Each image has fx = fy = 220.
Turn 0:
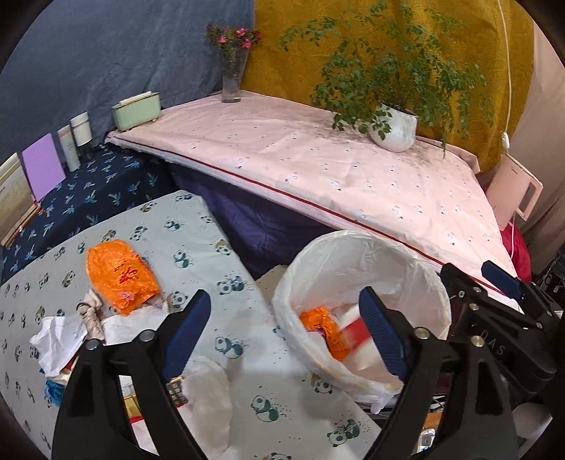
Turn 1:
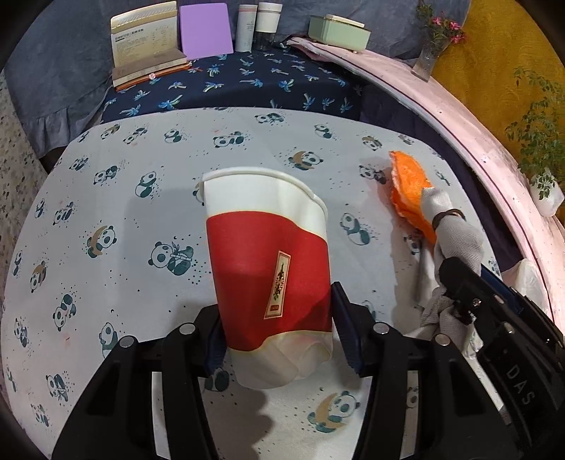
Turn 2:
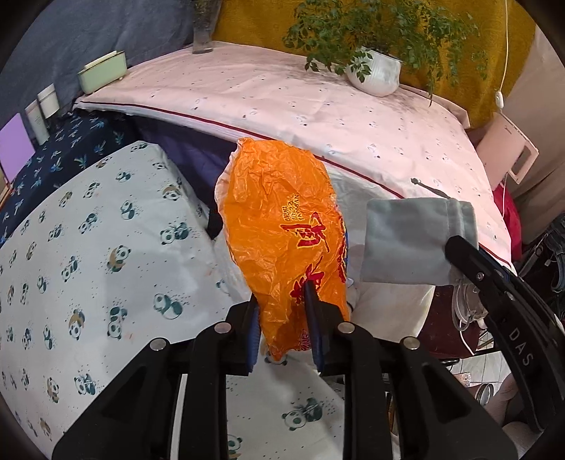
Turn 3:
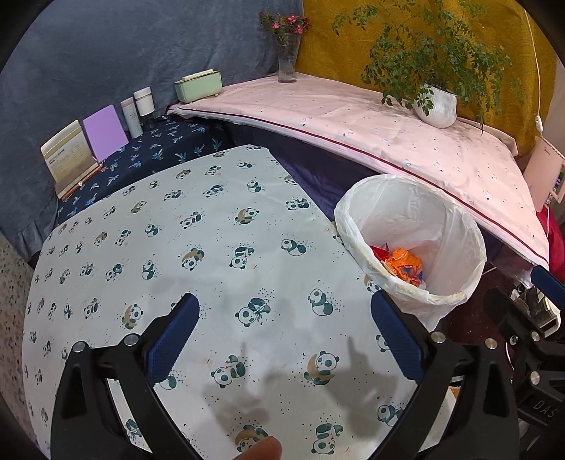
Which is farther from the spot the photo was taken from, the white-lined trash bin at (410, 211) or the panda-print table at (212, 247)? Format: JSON {"result": "white-lined trash bin"}
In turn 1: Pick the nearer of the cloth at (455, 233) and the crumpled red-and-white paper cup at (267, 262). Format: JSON {"result": "crumpled red-and-white paper cup"}
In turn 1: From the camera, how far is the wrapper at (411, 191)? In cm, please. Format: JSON {"result_cm": 18.1}
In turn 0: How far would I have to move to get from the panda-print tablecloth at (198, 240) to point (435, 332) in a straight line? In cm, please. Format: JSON {"result_cm": 38.3}
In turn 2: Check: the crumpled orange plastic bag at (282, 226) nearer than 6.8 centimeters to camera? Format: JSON {"result": false}
